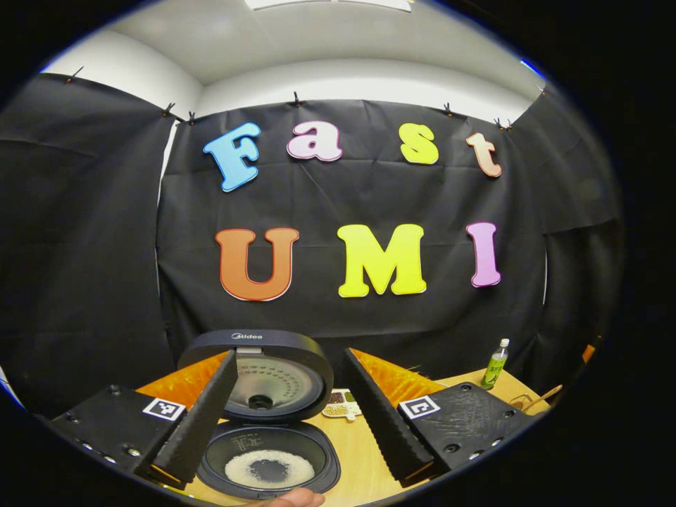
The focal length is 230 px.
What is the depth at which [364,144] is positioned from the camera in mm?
828

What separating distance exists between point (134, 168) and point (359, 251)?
94.4cm

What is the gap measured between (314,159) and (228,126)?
0.46 m

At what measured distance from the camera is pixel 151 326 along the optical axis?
583mm

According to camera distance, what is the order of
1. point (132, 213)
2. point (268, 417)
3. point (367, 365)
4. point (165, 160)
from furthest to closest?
point (165, 160) → point (132, 213) → point (268, 417) → point (367, 365)

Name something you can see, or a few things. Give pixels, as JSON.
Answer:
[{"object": "rice cooker", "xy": [268, 468]}, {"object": "bottle", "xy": [494, 362]}, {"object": "holder", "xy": [534, 401]}]

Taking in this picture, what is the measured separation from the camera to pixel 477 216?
80.3 cm

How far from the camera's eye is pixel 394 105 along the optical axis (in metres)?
0.87

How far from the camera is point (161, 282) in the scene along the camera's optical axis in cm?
66.1

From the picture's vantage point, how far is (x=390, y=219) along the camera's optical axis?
2.597 ft

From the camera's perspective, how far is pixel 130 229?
0.55m

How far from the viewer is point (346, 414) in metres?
0.46

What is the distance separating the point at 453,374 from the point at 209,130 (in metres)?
1.65

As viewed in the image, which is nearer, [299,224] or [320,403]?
[320,403]

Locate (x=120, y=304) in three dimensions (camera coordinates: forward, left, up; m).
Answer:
(0.478, 0.728, -0.206)

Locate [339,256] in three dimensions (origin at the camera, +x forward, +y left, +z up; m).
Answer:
(0.758, -0.004, -0.012)

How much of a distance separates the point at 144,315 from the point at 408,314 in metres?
0.97

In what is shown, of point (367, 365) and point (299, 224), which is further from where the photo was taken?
point (299, 224)
